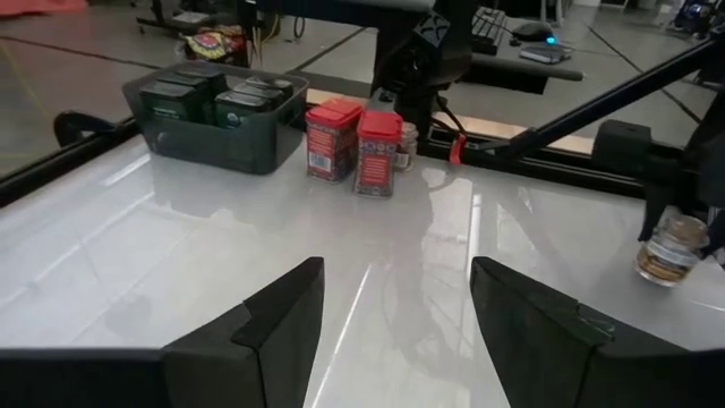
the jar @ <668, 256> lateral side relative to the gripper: right
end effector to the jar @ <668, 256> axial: 20.7 centimeters
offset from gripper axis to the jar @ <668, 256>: 27.2 centimeters right, 10.3 centimeters down
